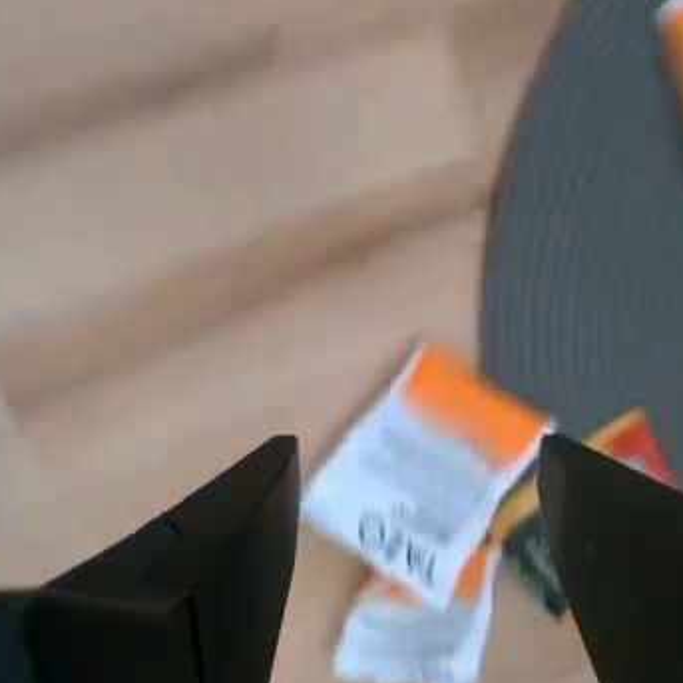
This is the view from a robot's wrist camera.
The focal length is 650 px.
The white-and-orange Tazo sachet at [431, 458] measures 0.062 metres across.
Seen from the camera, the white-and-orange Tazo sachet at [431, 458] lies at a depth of 0.234 metres.
